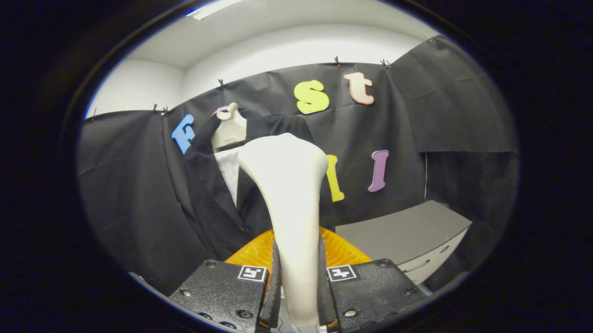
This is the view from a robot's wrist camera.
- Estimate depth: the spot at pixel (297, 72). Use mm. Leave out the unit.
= 784
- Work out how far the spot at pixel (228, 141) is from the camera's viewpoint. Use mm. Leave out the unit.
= 375
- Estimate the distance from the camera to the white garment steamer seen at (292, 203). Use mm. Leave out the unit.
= 118
